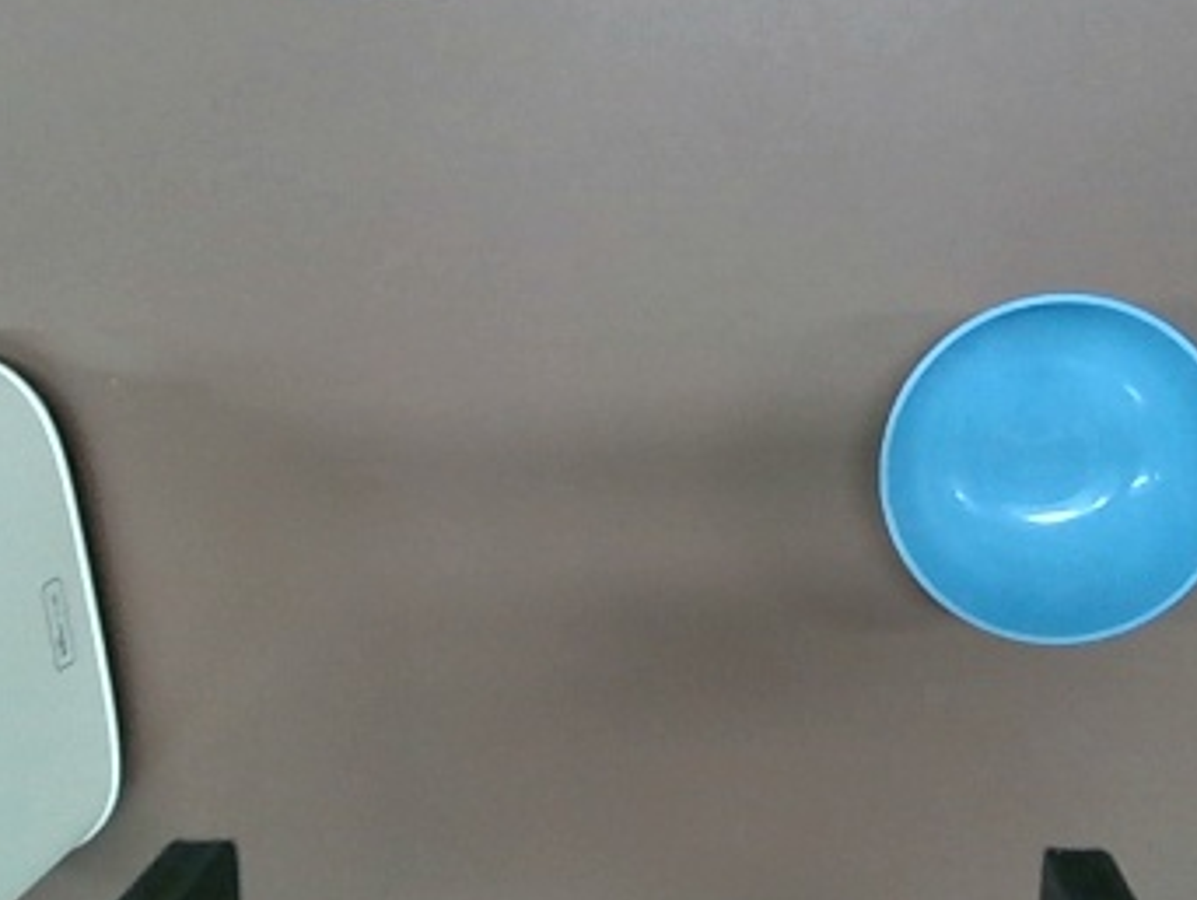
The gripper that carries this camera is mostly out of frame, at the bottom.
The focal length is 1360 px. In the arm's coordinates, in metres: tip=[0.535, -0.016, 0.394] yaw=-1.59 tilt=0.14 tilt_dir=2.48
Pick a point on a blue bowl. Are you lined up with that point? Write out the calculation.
Blue bowl: pixel (1058, 474)
Spot straight below the gripper: (787, 325)
Error right in the image ~ 0.109 m
Error up in the image ~ -0.061 m
Image right, in the arm's axes = (cos(yaw), sin(yaw)) = (cos(-1.59), sin(-1.59)) = (-0.019, -1.000)
Image up, in the arm's axes = (-sin(yaw), cos(yaw)) = (1.000, -0.019)
Move = error right * image right + error up * image up = 0.109 * (-0.019, -1.000) + (-0.061) * (1.000, -0.019) = (-0.063, -0.108) m
Goal = tip + move = (0.535, -0.016) + (-0.063, -0.108) = (0.472, -0.124) m
Length of the move = sqrt((-0.063)**2 + (-0.108)**2) = 0.125 m
Lined up (within 0.02 m)? 0.125 >= 0.02, so no
